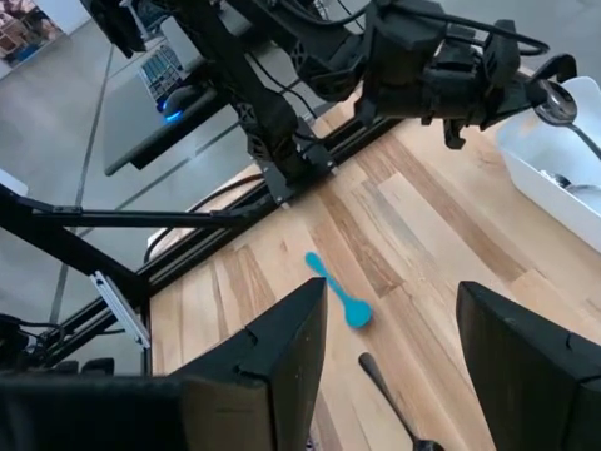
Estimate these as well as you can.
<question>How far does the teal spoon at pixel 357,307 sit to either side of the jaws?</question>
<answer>left 1.0 cm</answer>
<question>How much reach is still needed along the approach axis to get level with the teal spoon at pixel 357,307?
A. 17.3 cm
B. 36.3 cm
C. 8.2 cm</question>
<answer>B</answer>
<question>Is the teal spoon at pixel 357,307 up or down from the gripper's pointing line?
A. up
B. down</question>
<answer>B</answer>
